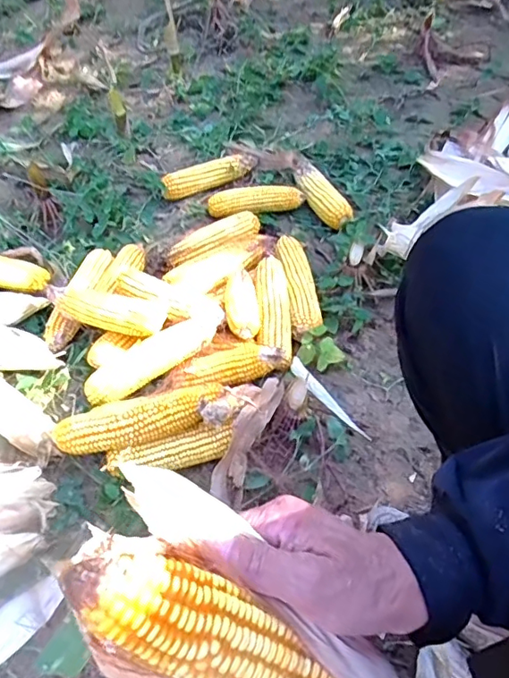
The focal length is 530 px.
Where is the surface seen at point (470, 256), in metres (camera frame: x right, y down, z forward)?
(0.162, -0.062, 0.392)

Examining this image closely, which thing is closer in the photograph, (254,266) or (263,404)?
(263,404)

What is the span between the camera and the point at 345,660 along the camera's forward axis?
0.269 metres

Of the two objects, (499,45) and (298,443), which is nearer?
(298,443)

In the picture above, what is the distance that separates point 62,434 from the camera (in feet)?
2.162

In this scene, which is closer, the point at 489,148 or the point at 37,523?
the point at 37,523

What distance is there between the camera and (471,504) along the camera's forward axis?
0.291 meters

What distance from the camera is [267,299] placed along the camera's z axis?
0.801 metres

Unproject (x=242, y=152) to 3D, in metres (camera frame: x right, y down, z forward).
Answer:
(-0.025, -0.395, 1.110)

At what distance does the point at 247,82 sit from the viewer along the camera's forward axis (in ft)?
4.248

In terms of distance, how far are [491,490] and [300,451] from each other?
399 mm

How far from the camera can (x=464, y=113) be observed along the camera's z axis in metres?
1.185

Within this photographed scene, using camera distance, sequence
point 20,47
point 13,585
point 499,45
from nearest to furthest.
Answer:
point 13,585 < point 499,45 < point 20,47

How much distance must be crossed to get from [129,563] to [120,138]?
1.149m

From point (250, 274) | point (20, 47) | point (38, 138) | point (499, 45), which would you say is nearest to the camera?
point (250, 274)

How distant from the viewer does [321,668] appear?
0.262 metres

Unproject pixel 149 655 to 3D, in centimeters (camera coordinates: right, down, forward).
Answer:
(-4.5, 13.6, 22.6)

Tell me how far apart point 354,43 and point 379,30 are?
0.086 metres

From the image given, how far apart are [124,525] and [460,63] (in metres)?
1.347

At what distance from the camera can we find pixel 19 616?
579 mm

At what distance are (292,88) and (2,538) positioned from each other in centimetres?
114.4

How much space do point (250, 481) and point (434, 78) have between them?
1142 millimetres

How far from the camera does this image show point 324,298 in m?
0.852
